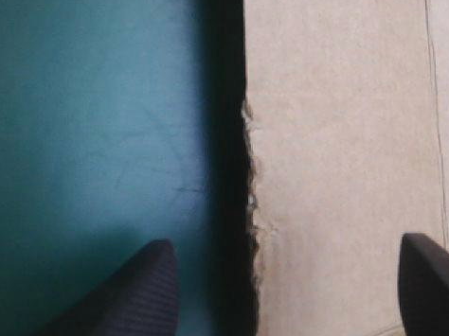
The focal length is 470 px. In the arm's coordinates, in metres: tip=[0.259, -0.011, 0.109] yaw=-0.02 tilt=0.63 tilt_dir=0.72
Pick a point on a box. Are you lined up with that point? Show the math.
Box: at (363, 132)
Spot straight below the gripper: (238, 251)
Gap right in the picture ≈ 0.047 m
Gap up in the picture ≈ 0.038 m
Picture right, in the arm's axes = (cos(yaw), sin(yaw)) = (cos(-0.02), sin(-0.02)) = (1.000, -0.020)
Picture up, in the arm's axes = (-sin(yaw), cos(yaw)) = (0.020, 1.000)
Move = gap right × picture right + gap up × picture up = 0.047 × (1.000, -0.020) + 0.038 × (0.020, 1.000) = (0.048, 0.037) m
Goal = tip + move = (0.259, -0.011) + (0.048, 0.037) = (0.307, 0.026) m
Length of the move = √(0.048² + 0.037²) = 0.061 m
Lined up (within 0.02 m)? 0.061 ≥ 0.02, so no
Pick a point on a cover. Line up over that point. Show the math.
Cover: at (344, 151)
Spot straight below the gripper: (238, 251)
Gap right in the picture ≈ 0.038 m
Gap up in the picture ≈ 0.031 m
Picture right, in the arm's axes = (cos(yaw), sin(yaw)) = (cos(-0.02), sin(-0.02)) = (1.000, -0.020)
Picture up, in the arm's axes = (-sin(yaw), cos(yaw)) = (0.020, 1.000)
Move = gap right × picture right + gap up × picture up = 0.038 × (1.000, -0.020) + 0.031 × (0.020, 1.000) = (0.039, 0.030) m
Goal = tip + move = (0.259, -0.011) + (0.039, 0.030) = (0.298, 0.019) m
Length of the move = √(0.039² + 0.030²) = 0.049 m
Lined up before the move (within 0.02 m)? 0.049 ≥ 0.02, so no
